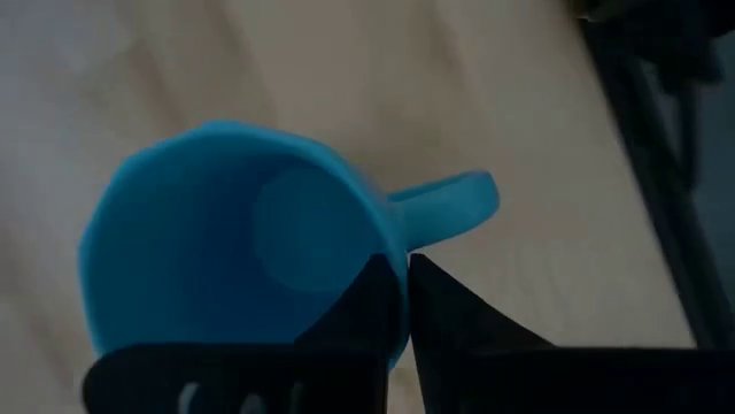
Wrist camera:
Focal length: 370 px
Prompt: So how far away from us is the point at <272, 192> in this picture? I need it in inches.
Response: approximately 6.4 in

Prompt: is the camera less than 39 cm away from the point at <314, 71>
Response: yes

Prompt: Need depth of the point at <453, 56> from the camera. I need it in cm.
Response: approximately 18.1 cm

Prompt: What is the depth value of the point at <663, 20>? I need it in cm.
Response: approximately 14.0 cm

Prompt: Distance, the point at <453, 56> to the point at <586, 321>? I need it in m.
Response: approximately 0.151 m

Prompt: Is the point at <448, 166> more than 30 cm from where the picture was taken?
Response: no

